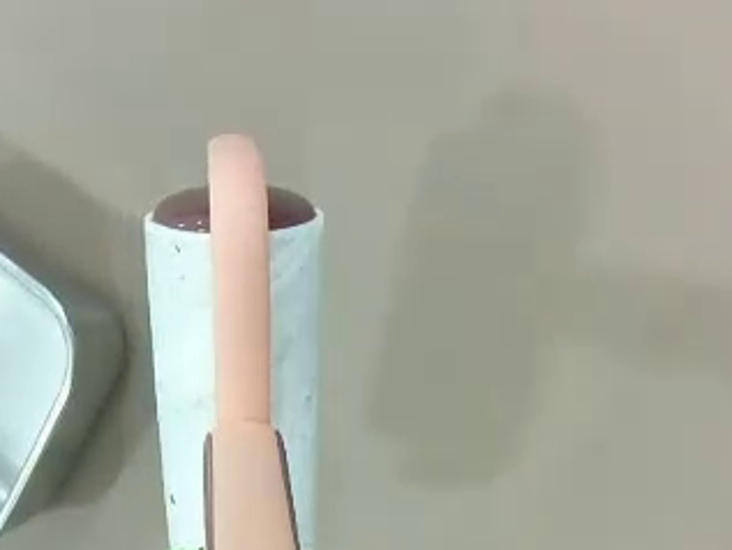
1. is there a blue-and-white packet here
No
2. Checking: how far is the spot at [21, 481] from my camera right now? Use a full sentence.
The camera sees the spot at [21, 481] at a depth of 298 mm.
